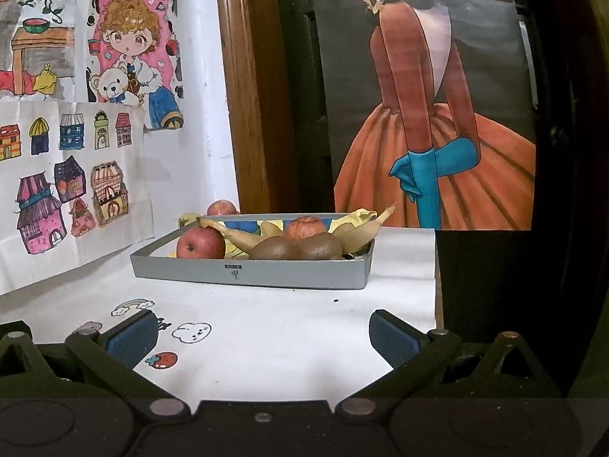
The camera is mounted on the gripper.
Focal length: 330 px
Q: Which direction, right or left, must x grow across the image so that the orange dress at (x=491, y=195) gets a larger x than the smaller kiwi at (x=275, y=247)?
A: Right
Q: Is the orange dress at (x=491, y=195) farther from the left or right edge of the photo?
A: Left
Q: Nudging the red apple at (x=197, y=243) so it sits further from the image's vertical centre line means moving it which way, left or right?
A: Left
